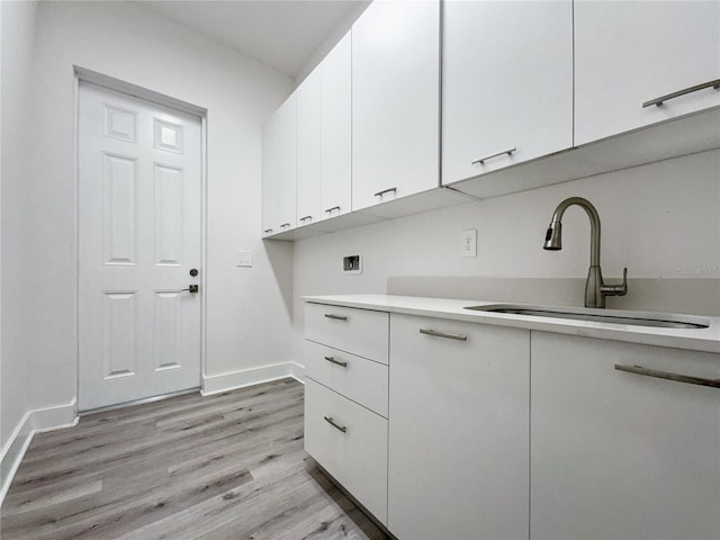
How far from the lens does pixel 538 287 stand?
1.11 meters

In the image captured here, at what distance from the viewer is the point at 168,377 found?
7.34ft

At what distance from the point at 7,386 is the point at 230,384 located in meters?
1.26

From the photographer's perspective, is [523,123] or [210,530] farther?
[210,530]

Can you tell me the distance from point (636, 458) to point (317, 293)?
2.07 metres

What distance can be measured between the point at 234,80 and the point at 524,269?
2.72 meters

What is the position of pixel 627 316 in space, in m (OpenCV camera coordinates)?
(0.79, 0.14, 0.85)

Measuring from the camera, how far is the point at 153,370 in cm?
218

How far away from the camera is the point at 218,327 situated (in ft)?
7.82

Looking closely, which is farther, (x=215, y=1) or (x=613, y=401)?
(x=215, y=1)

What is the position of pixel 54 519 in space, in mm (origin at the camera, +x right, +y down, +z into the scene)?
(-1168, 953, 1099)

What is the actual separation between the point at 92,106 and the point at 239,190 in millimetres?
1042

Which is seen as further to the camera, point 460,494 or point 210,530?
point 210,530

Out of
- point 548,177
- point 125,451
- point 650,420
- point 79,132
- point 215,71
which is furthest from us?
point 215,71

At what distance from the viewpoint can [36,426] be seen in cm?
172

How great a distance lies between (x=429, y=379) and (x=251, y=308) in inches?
81.2

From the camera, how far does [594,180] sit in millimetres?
992

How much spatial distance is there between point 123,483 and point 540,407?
1742 millimetres

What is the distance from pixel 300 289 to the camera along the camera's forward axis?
2666 millimetres

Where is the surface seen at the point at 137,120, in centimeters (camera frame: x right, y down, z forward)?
(-165, -111, 214)

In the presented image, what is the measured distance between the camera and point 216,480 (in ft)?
4.29

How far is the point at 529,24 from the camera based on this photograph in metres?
0.86

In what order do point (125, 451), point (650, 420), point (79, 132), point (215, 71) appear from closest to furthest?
point (650, 420) < point (125, 451) < point (79, 132) < point (215, 71)
